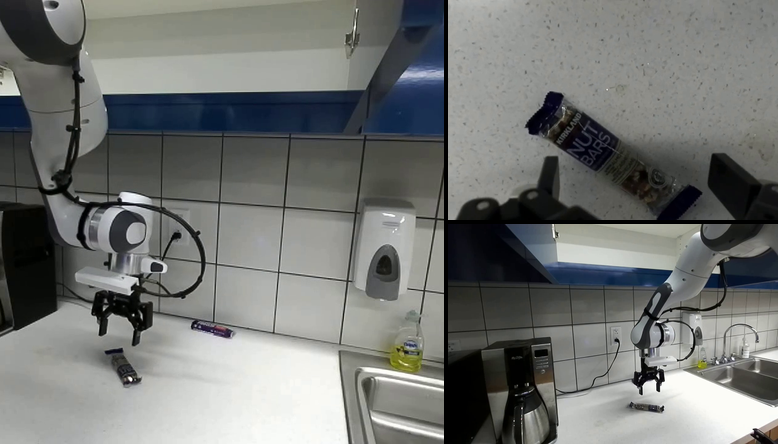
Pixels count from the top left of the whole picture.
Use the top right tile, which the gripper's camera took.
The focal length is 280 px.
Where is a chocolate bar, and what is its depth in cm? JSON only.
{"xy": [611, 157], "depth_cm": 23.3}
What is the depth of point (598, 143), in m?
0.230
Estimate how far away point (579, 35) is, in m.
0.228
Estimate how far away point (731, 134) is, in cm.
25.6
